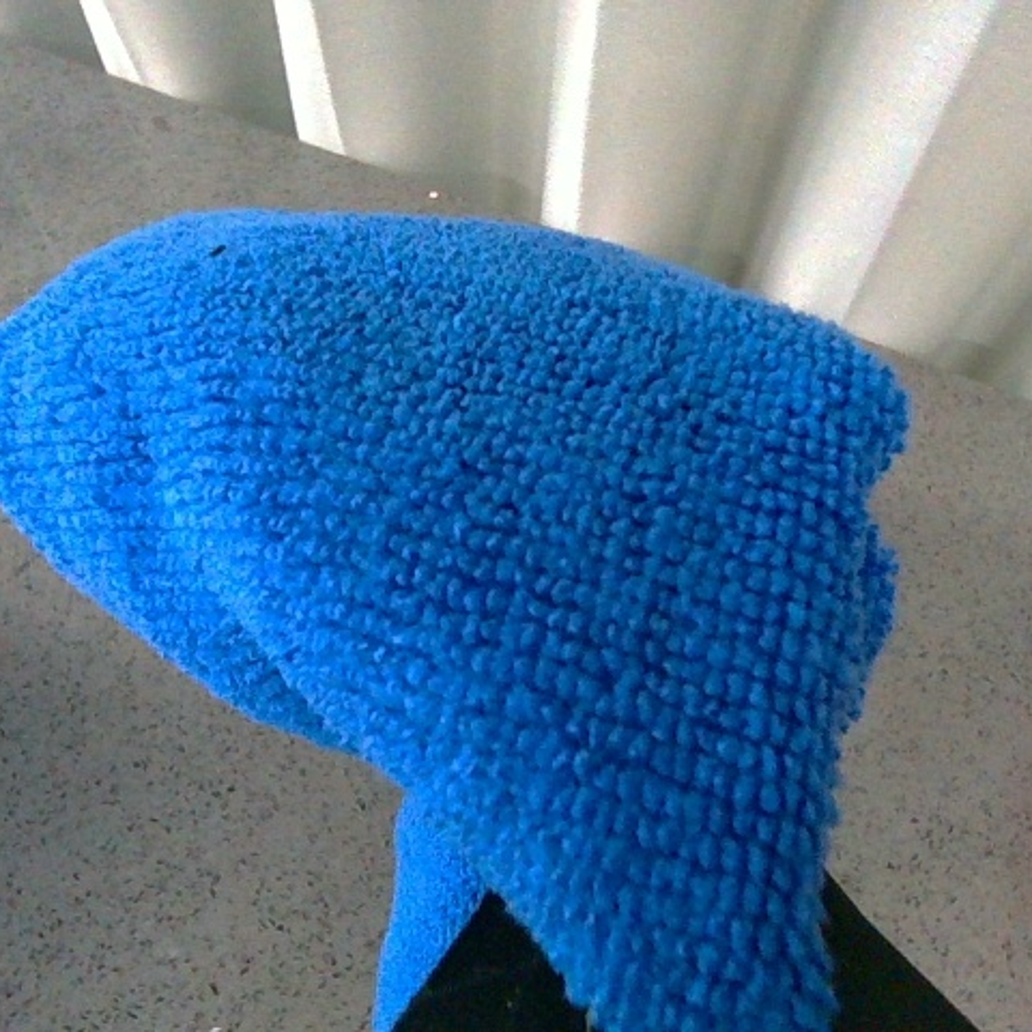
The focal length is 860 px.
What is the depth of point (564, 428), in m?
0.073
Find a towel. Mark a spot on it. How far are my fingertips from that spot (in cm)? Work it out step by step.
Where the fingertips would meet: pixel (607, 719), depth ≈ 10.0 cm
Towel: pixel (478, 560), depth ≈ 6.8 cm
Forward = object depth - fingertip depth = 6.8 - 10.0 = -3.2 cm
Right of the fingertips ≈ -1.3 cm
Down from the fingertips ≈ -2.0 cm
Total distance = √(forward² + right² + down²) = √((-3.2)² + (-1.3)² + (-2.0)²) = 4.0 cm
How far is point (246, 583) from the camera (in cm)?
7.3
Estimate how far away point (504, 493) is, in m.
0.070
